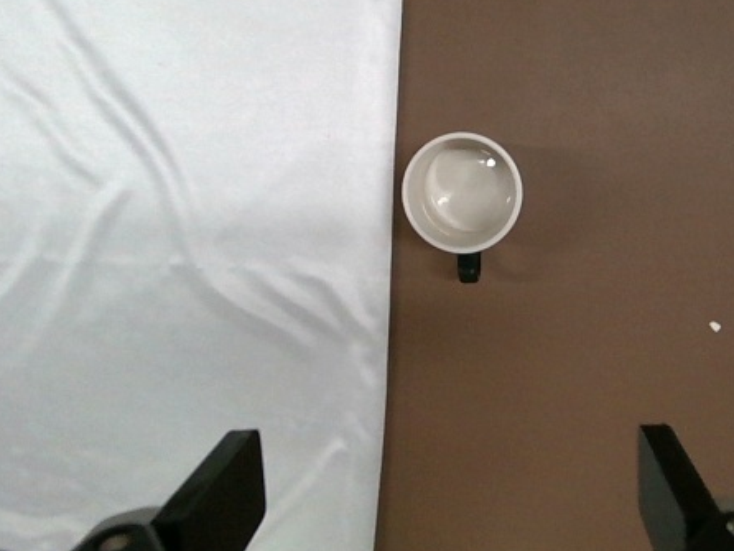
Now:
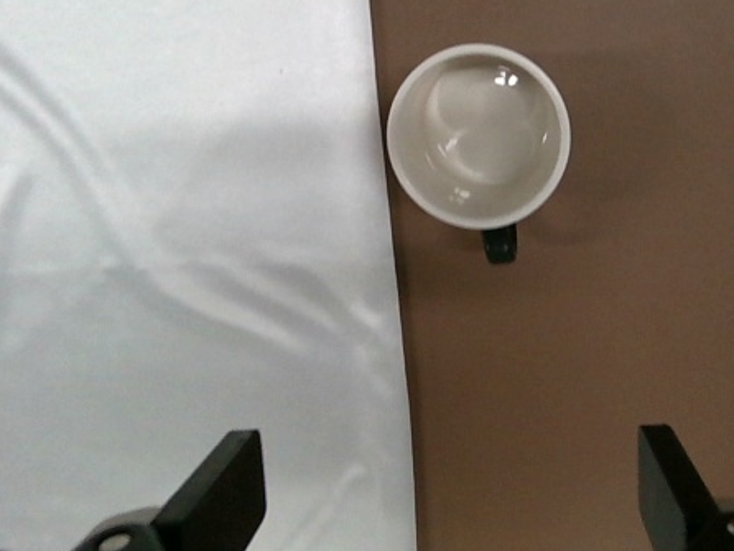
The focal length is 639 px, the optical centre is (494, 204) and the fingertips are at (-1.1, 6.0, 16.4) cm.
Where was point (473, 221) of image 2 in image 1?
[452, 248]
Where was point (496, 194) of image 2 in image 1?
[469, 237]
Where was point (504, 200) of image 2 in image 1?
[474, 240]
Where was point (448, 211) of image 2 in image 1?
[436, 240]
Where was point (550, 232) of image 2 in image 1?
[505, 271]
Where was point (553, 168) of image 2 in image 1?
[509, 218]
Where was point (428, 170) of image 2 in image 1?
[424, 216]
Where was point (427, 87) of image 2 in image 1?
[430, 159]
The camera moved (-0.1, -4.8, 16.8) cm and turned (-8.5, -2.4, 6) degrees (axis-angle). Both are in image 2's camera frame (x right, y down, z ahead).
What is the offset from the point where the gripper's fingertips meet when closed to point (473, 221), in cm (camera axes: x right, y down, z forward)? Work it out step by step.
Match in image 1: (452, 248)
Lens distortion: small
Without the rotation = (452, 248) rotated by (8.5, 2.4, -6) degrees = (479, 156)
Disparity in y = 156 - 221 = -65 px
Pixels from centre = 156 - 204 = -48 px
Depth = (focal length * move down - pixels from centre * move ahead) / disparity = (639 * (-4.8) - (-48) * 16.8) / (-65) = (-3067.2 - (-806.4)) / (-65) = -2260.8 / (-65) = 34.8 cm
Right of the camera = (x - centre x) * depth / focal length = (473 - 494) * 34.8 / 639 = -1.1 cm
Down from the camera = (y - centre y) * depth / focal length = (221 - 204) * 34.8 / 639 = 0.9 cm
Offset = (right, down, depth) - fingertips = (-1.1, 0.9, 34.8) - (-1.1, 6.0, 16.4) = (0.0, -5.1, 18.4) cm
Between the fingers? no
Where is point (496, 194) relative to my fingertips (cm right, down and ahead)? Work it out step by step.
Match in image 1: (469, 237)
Lens distortion: small
Without the rotation = (469, 237) rotated by (8.5, 2.4, -6) degrees = (494, 143)
Disparity in y = 143 - 194 = -51 px
Pixels from centre = 143 - 204 = -61 px
Depth = (focal length * move down - pixels from centre * move ahead) / disparity = (639 * (-4.8) - (-61) * 16.8) / (-51) = (-3067.2 - (-1024.8)) / (-51) = -2042.4 / (-51) = 40.0 cm
Right of the camera = (x - centre x) * depth / focal length = (496 - 494) * 40.0 / 639 = 0.1 cm
Down from the camera = (y - centre y) * depth / focal length = (194 - 204) * 40.0 / 639 = -0.6 cm
Offset = (right, down, depth) - fingertips = (0.1, -0.6, 40.0) - (-1.1, 6.0, 16.4) = (1.2, -6.6, 23.6) cm
Between the fingers? no
